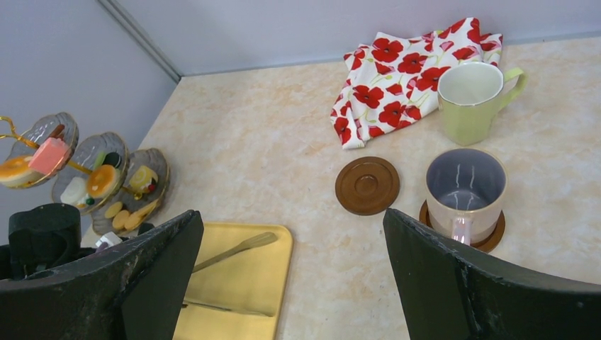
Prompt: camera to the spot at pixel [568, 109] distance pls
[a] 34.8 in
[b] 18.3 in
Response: b

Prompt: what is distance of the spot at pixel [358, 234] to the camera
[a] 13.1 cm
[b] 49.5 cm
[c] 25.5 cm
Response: b

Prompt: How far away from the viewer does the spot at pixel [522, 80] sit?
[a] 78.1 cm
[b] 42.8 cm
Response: b

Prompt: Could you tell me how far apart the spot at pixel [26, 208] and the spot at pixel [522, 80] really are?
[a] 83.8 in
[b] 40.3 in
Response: b

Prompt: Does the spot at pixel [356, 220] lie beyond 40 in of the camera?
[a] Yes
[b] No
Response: b

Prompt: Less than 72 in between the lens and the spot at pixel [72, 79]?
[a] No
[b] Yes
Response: b

